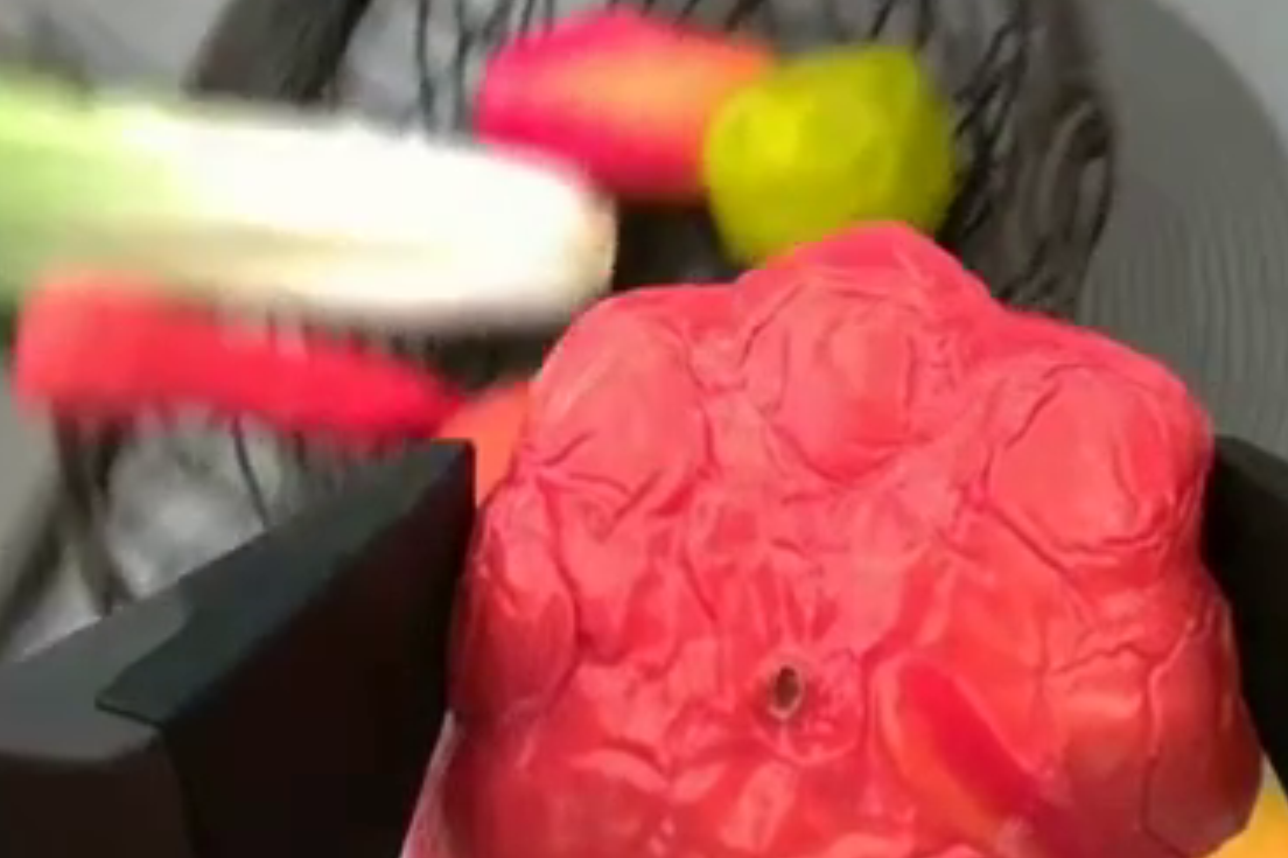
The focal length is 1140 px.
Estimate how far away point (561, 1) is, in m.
0.44
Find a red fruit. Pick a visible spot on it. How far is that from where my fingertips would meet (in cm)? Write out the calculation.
Where the fingertips would meet: at (852, 493), depth ≈ 11.0 cm
Red fruit: at (845, 579), depth ≈ 8.6 cm
Ahead = object depth - fingertip depth = 8.6 - 11.0 = -2.4 cm
Right of the fingertips ≈ -0.3 cm
Down from the fingertips ≈ 0.2 cm
Distance = √(ahead² + right² + down²) = √((-2.4)² + (-0.3)² + 0.2²) = 2.4 cm
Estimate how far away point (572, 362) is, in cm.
10.0
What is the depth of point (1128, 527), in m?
0.09
